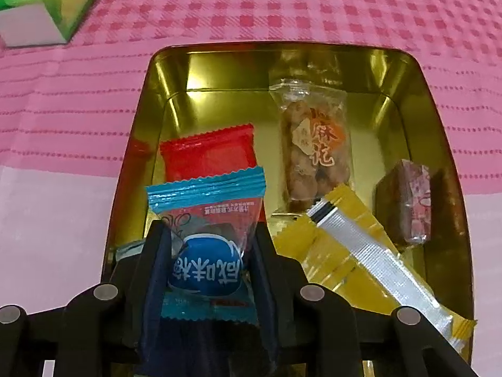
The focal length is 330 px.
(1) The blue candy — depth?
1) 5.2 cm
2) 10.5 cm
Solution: 2
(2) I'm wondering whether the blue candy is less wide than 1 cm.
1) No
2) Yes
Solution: 1
